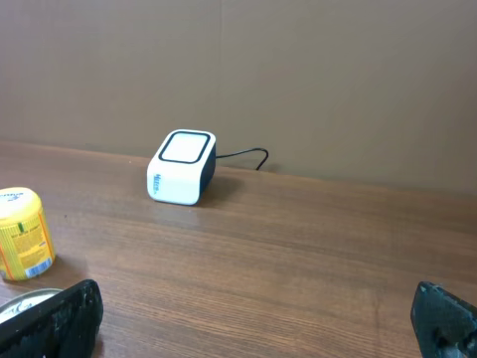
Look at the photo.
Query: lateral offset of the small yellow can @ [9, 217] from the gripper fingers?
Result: 25.3 centimetres to the left.
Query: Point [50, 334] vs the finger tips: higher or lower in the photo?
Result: Lower.
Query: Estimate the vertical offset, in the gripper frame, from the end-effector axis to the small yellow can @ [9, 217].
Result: 9.9 centimetres down.
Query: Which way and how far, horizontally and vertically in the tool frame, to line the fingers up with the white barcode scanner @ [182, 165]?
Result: 12.1 centimetres to the left, then 12.3 centimetres down.
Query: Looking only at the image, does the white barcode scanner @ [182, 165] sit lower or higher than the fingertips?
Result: Higher.
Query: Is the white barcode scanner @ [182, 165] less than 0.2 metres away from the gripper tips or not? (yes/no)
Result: No.
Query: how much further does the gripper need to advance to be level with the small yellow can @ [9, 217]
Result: 20.4 centimetres.
